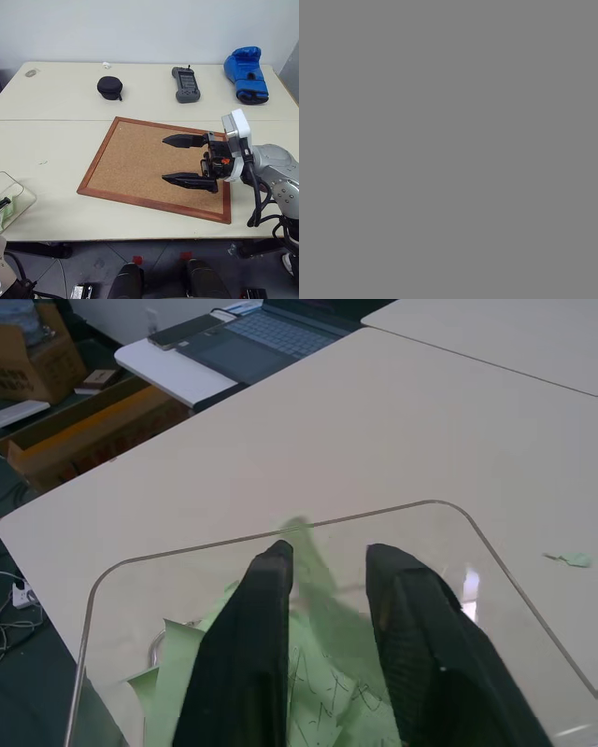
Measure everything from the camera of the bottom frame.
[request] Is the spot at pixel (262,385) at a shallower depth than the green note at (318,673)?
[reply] no
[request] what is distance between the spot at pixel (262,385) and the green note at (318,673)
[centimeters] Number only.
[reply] 28.0
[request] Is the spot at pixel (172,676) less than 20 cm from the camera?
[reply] yes
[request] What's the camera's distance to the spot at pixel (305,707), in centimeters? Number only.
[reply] 13.7
